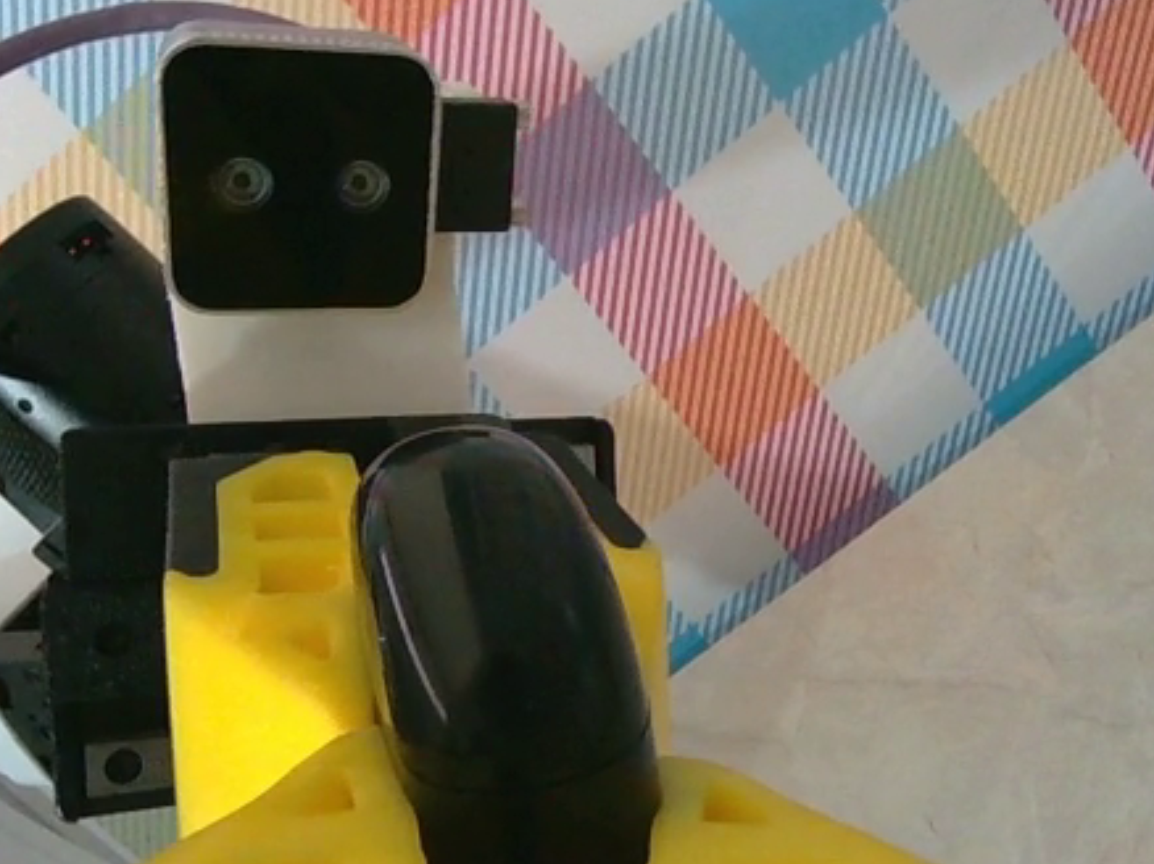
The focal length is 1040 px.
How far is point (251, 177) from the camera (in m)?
0.156
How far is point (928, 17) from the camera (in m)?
0.657
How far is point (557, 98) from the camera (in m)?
0.649
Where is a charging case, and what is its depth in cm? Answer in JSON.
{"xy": [504, 686], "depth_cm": 7.4}
